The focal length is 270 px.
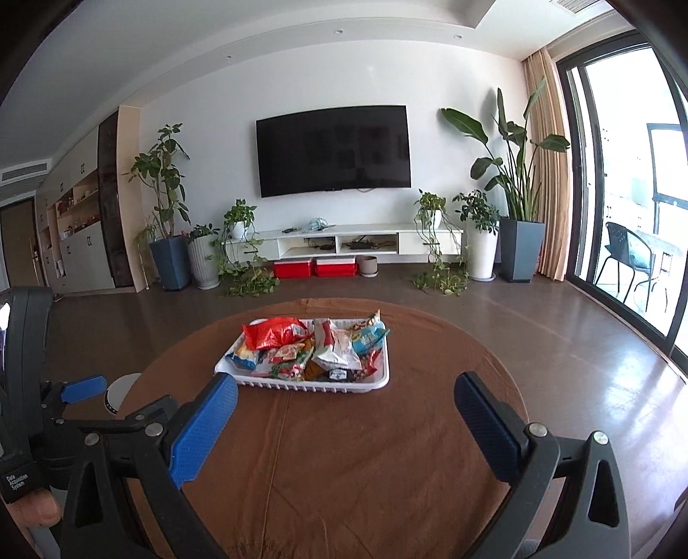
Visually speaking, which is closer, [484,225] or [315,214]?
[484,225]

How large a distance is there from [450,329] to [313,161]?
6.798 feet

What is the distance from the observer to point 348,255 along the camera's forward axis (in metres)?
2.251

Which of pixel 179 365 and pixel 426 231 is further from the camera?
pixel 426 231

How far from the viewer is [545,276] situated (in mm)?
2105

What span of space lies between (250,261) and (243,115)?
143.7cm

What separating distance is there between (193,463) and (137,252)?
10.782 feet

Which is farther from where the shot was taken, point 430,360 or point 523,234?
point 523,234

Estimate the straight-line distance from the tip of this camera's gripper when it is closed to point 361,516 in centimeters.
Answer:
17.9

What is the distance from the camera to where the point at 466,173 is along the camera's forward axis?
2.039 metres

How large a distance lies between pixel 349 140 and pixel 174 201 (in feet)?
5.768

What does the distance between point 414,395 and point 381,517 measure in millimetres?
184

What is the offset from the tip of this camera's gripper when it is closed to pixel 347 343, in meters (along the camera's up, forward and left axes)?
(-0.033, 0.277, -0.001)

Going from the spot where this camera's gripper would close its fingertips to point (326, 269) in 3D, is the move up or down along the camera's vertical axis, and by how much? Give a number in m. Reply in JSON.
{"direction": "up", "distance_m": 0.288}

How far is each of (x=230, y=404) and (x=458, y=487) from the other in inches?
9.66

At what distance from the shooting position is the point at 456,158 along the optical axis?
1.995m

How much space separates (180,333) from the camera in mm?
1554

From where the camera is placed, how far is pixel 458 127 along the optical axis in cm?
181.8

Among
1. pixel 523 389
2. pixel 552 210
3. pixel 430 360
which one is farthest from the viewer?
pixel 552 210

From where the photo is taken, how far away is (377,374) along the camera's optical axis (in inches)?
14.42

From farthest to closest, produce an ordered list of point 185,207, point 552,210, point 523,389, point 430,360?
point 185,207 → point 552,210 → point 523,389 → point 430,360

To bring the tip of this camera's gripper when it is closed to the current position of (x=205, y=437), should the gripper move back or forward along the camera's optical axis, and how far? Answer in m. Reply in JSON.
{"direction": "back", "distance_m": 0.058}

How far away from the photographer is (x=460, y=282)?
6.311 ft

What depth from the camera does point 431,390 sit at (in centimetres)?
34.8

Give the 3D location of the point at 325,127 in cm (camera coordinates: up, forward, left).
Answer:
(148.6, 193.5, 18.1)

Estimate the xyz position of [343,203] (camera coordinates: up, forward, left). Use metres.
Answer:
(0.850, 2.252, 0.025)

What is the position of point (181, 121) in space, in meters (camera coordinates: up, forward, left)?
(1.870, 1.887, 1.738)
